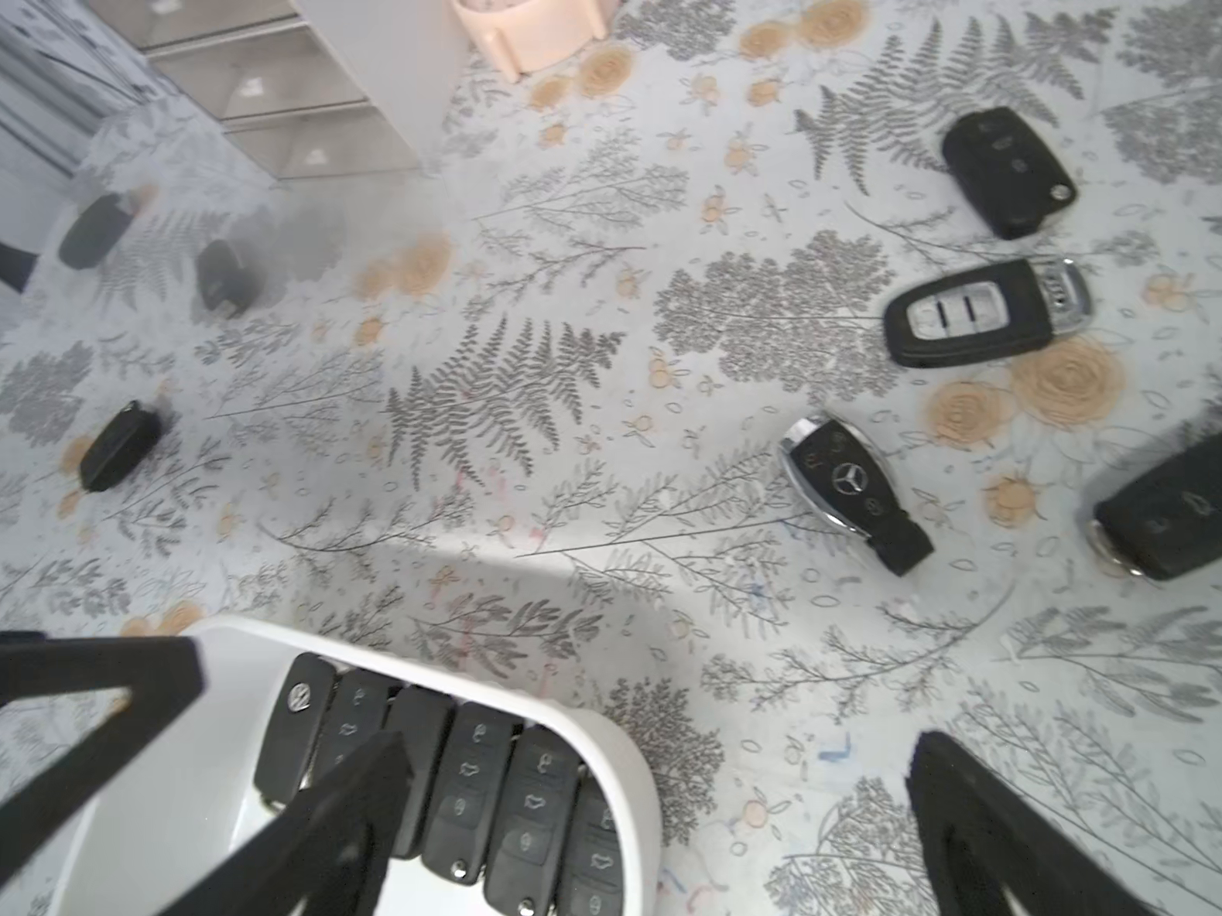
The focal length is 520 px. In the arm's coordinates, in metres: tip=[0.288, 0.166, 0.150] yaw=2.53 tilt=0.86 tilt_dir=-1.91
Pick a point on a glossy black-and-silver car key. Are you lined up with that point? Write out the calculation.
Glossy black-and-silver car key: pixel (837, 472)
Where the gripper would land, going straight down: (756, 713)
Offset right in the picture ≈ 0.041 m
Offset up in the picture ≈ 0.089 m
Picture right, in the arm's axes = (cos(yaw), sin(yaw)) = (cos(2.53), sin(2.53)) = (-0.819, 0.574)
Picture up, in the arm's axes = (-sin(yaw), cos(yaw)) = (-0.574, -0.819)
Move = offset right × picture right + offset up × picture up = 0.041 × (-0.819, 0.574) + 0.089 × (-0.574, -0.819) = (-0.085, -0.049) m
New position = tip + move = (0.288, 0.166) + (-0.085, -0.049) = (0.203, 0.117) m
Length of the move = √((-0.085)² + (-0.049)²) = 0.098 m
Lined up (within 0.02 m)? 0.098 ≥ 0.02, so no
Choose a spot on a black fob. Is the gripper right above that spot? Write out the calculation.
Black fob: pixel (1008, 172)
Where the gripper would land, going straight down: (756, 713)
Offset right in the picture ≈ 0.128 m
Offset up in the picture ≈ 0.213 m
Picture right, in the arm's axes = (cos(yaw), sin(yaw)) = (cos(2.53), sin(2.53)) = (-0.819, 0.574)
Picture up, in the arm's axes = (-sin(yaw), cos(yaw)) = (-0.574, -0.819)
Move = offset right × picture right + offset up × picture up = 0.128 × (-0.819, 0.574) + 0.213 × (-0.574, -0.819) = (-0.227, -0.101) m
New position = tip + move = (0.288, 0.166) + (-0.227, -0.101) = (0.061, 0.065) m
Length of the move = √((-0.227)² + (-0.101)²) = 0.248 m
Lined up (within 0.02 m)? 0.248 ≥ 0.02, so no
